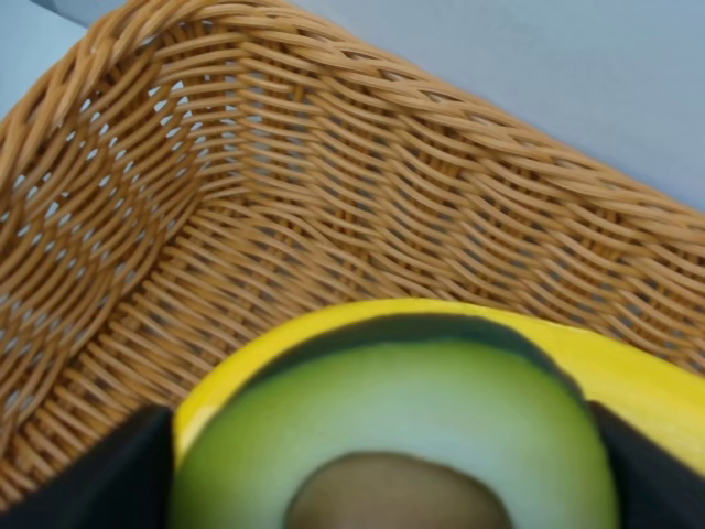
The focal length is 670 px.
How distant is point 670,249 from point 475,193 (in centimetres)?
5.5

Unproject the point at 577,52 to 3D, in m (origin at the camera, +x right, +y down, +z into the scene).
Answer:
(0.062, -0.060, 0.189)

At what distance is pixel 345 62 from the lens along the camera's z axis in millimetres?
190

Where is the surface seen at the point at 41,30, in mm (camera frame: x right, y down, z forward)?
(-122, -92, 263)

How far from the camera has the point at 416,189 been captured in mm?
202

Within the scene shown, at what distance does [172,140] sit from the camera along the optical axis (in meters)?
0.202

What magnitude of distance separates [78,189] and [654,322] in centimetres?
16.3

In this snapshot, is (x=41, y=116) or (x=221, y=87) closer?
(x=41, y=116)

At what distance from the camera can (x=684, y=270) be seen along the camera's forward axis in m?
0.184

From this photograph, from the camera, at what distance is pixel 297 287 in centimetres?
21.5

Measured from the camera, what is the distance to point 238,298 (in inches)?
8.43

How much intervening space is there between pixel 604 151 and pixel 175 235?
0.136m

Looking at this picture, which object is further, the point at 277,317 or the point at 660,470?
the point at 277,317

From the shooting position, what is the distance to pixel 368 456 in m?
0.098

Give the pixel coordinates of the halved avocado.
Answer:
(398, 408)

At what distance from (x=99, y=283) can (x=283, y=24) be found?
0.091 meters

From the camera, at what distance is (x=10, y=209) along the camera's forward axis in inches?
6.48

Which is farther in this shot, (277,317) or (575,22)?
(277,317)
